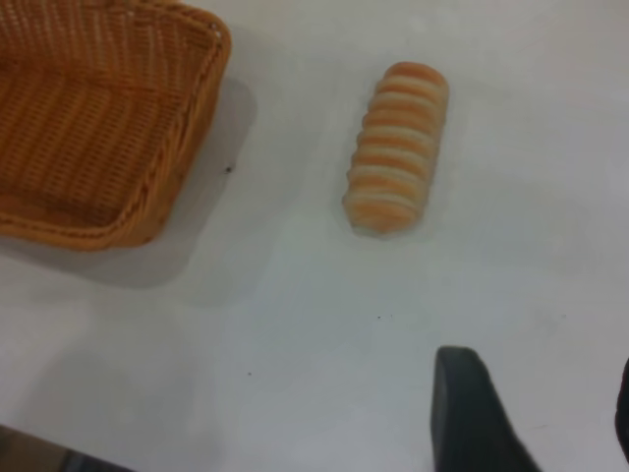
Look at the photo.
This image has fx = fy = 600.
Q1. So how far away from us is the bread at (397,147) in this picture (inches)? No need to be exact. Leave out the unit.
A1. 18

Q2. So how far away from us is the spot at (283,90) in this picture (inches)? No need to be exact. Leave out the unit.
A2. 21

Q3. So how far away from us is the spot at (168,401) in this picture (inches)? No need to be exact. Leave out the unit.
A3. 17

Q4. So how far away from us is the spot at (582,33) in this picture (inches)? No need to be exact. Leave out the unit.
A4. 20

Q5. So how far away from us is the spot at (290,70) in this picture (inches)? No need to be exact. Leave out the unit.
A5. 21

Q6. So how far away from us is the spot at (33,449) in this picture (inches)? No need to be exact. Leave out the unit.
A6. 17

